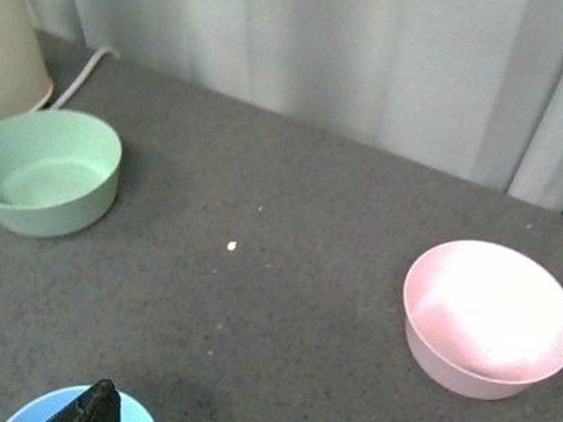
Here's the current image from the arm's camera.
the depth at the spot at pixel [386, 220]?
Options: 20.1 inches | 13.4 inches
20.1 inches
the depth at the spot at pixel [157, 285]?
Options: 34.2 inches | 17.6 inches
17.6 inches
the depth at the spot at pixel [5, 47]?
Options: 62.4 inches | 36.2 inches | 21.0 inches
21.0 inches
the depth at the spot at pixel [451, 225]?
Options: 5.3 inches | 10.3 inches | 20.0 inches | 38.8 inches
20.0 inches
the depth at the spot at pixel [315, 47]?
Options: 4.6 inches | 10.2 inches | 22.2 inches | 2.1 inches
22.2 inches
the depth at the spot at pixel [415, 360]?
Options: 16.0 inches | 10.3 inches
16.0 inches
